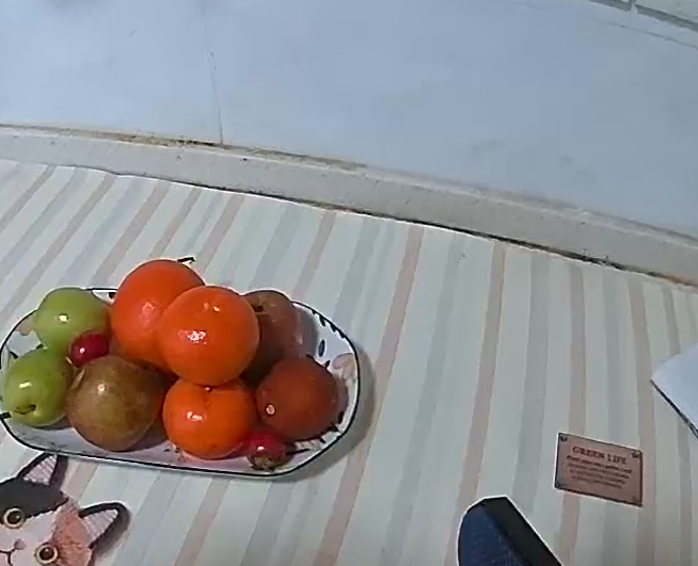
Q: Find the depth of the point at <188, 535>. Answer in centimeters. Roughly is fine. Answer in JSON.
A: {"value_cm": 40}
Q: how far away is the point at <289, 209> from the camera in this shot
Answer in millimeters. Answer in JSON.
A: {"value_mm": 651}
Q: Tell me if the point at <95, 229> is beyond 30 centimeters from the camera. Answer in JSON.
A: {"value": true}
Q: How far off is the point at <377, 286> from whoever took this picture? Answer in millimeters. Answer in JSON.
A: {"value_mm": 584}
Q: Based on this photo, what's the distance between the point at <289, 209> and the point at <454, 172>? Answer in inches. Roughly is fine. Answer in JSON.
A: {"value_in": 7}
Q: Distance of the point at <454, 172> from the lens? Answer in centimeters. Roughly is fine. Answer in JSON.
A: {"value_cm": 62}
